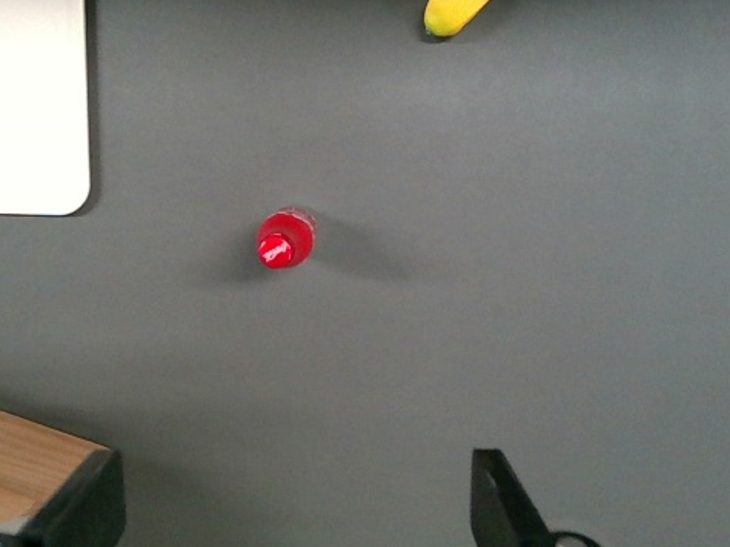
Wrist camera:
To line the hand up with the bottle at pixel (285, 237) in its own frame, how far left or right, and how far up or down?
left by 2.6 centimetres and up by 2.8 centimetres
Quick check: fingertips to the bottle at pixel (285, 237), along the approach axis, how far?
31.7 centimetres
